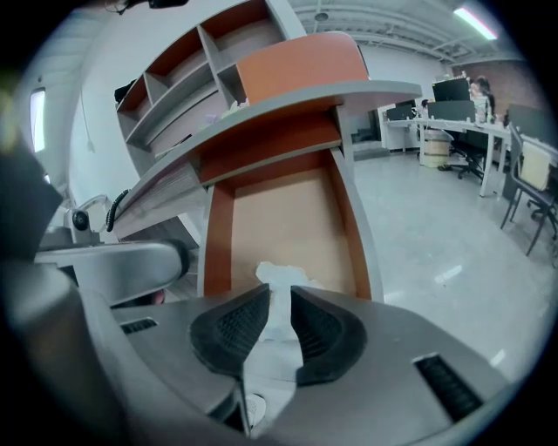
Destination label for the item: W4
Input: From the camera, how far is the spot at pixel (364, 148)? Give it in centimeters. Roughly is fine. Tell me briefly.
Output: Depth: 256 centimetres.
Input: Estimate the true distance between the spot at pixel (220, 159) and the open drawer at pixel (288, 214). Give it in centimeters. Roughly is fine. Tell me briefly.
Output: Best guess: 13 centimetres.
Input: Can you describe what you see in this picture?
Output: A wrist camera view shows a gripper in front of an open, empty-looking drawer under a grey and orange desk with shelves, in an office with a shiny floor and other desks and chairs in the background.
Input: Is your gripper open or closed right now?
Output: My gripper looks closed or nearly closed, with its black fingers around something whitish.
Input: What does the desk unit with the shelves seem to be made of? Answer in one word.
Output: Wood
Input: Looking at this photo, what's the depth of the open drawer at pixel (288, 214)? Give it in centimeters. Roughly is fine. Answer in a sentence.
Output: The camera is 20 centimetres from the open drawer at pixel (288, 214).
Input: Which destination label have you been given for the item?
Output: The item's destination label is W4.
